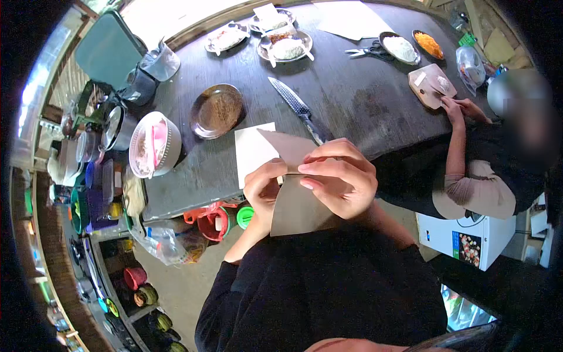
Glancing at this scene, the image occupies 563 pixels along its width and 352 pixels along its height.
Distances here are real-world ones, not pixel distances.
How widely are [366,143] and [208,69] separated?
0.620 metres

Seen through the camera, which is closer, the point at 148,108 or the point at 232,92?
the point at 232,92

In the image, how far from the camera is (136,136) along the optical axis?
447mm

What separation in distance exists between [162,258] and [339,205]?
1217mm

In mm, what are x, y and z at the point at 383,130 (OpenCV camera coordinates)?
(291, -155, 452)

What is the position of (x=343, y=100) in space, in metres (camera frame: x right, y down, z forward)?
(0.174, -0.240, 0.468)

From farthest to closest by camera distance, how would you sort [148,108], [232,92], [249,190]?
[148,108] → [232,92] → [249,190]

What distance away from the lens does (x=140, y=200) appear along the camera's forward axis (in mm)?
517

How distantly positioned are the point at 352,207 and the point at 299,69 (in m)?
0.492

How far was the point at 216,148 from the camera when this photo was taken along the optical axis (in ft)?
1.686

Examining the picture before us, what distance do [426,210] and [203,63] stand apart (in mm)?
1169

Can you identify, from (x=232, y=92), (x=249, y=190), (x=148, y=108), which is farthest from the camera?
(x=148, y=108)

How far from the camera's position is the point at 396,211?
1.312 meters

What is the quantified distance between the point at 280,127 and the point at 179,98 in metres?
0.433

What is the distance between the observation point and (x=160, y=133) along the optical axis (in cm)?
46.6

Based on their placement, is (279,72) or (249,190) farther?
(279,72)

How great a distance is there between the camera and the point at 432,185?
0.578 m

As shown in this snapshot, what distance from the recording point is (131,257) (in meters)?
1.533

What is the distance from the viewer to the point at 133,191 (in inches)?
20.87

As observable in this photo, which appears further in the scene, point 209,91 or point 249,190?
point 209,91

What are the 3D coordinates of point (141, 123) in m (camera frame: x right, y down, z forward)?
(-0.486, -0.205, 0.446)

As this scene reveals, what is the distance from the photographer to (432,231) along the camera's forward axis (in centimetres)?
102.0

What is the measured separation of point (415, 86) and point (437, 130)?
0.171 meters
